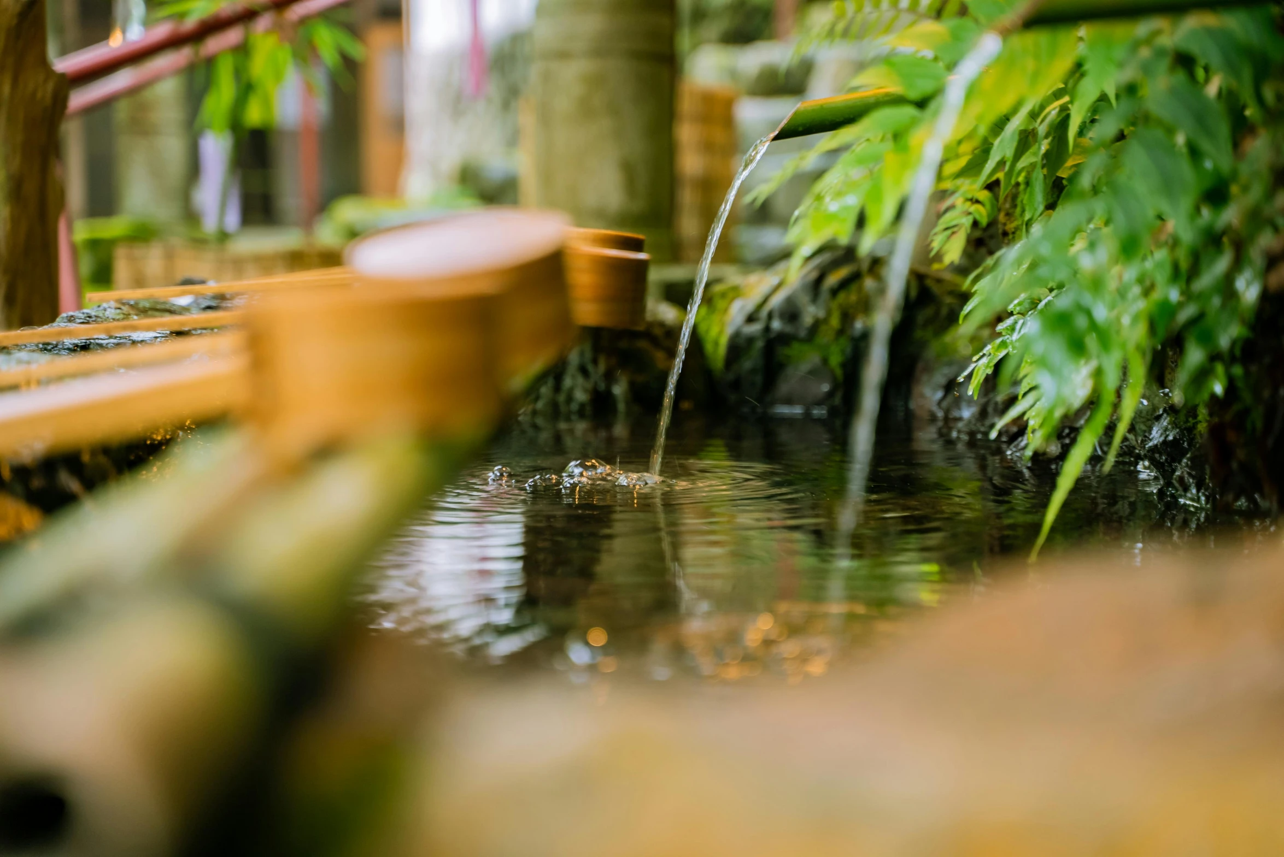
measured depth of the green bamboo pipe at (835,112) (inches) = 40.0
the small wooden cup at (606,286) z-depth (inches) = 39.6
